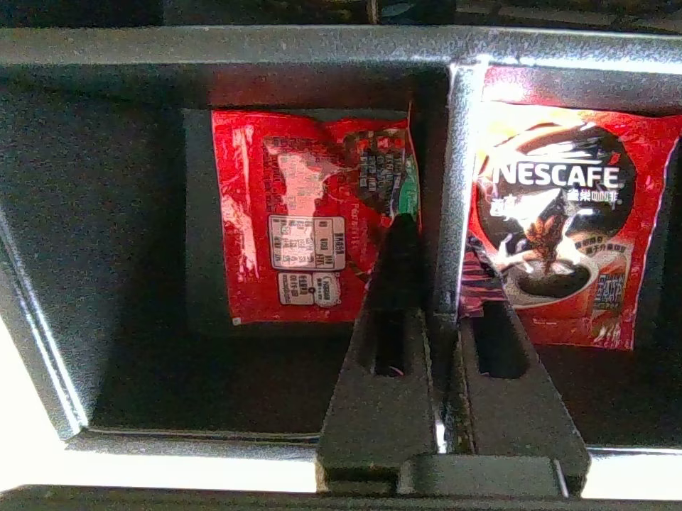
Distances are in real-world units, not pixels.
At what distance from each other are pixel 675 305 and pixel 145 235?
204 mm

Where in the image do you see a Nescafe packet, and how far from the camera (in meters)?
(559,206), 0.163 meters

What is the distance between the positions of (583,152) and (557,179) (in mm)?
13

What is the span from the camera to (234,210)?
179mm

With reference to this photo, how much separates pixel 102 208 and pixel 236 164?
0.05 m

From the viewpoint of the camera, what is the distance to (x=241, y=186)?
0.18 meters

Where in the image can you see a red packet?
(314, 212)

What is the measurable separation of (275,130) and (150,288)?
74mm

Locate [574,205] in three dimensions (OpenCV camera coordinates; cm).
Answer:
(8.7, -1.9, 16.2)

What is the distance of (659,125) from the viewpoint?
155 mm

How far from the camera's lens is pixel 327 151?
0.17 metres

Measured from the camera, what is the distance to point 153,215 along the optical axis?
173 millimetres

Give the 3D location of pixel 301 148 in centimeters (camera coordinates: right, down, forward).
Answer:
(-1.4, -4.0, 17.3)

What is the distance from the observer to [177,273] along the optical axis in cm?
18.8

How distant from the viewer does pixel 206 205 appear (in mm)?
188

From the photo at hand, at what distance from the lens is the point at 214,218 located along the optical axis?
18.9 centimetres
